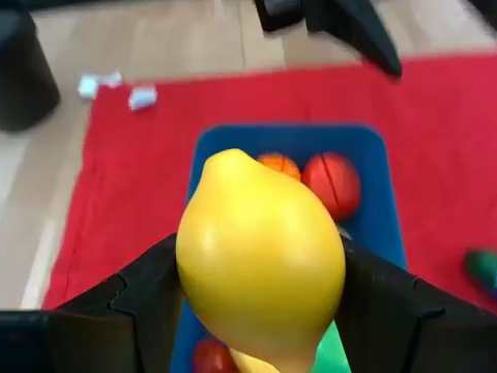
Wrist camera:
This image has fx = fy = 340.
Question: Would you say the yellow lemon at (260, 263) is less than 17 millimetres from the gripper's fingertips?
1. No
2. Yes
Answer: 1. No

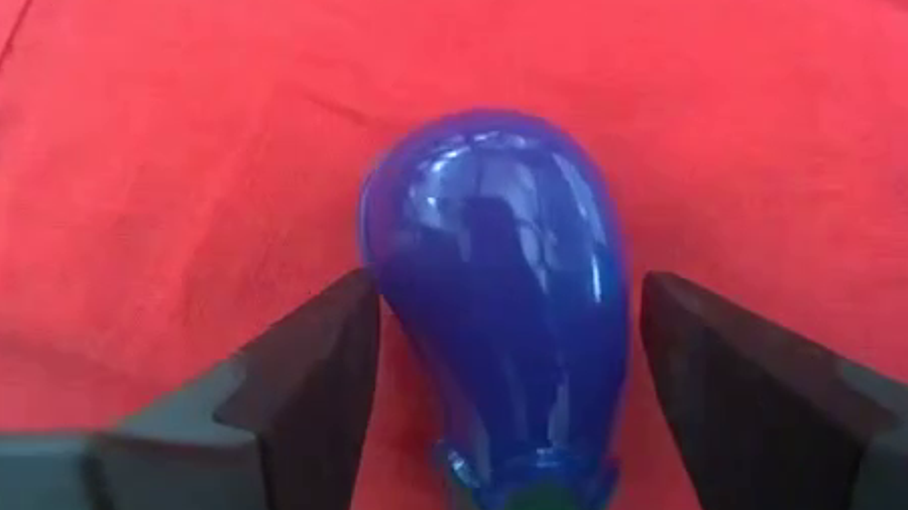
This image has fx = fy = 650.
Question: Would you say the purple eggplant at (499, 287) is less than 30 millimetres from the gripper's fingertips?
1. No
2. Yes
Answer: 2. Yes

